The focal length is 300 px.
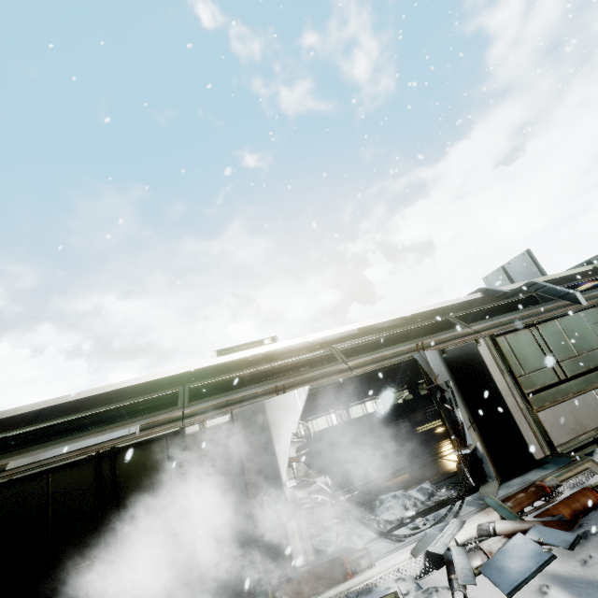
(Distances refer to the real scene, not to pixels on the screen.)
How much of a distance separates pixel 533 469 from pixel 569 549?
271cm

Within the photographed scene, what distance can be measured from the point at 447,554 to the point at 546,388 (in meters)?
4.76

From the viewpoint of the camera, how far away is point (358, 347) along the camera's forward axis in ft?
39.6

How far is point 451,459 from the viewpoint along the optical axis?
387 inches

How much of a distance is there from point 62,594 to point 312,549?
3.66m

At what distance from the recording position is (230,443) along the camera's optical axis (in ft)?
18.1

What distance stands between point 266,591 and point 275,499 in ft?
3.56

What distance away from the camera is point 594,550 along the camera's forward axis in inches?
146

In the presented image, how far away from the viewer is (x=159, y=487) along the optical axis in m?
4.91

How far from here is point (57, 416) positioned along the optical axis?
23.2 ft

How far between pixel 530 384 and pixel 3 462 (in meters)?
10.5

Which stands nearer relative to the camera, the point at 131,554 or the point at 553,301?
the point at 131,554

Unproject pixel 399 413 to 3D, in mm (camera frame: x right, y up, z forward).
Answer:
(4903, -5587, 14594)

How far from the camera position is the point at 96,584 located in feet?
14.2

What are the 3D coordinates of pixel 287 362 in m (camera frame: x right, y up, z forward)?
(-0.30, -1.64, 7.77)

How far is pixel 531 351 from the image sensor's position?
23.5 ft

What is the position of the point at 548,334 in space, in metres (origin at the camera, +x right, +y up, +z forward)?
(6.24, -0.87, 7.46)

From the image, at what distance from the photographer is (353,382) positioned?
44.6 feet

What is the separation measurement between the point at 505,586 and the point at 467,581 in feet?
1.33

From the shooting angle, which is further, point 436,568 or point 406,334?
point 406,334

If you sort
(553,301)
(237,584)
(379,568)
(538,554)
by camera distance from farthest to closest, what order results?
(553,301) > (237,584) > (379,568) > (538,554)

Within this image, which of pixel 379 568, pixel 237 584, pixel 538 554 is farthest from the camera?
pixel 237 584

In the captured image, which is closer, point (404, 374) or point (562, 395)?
point (562, 395)
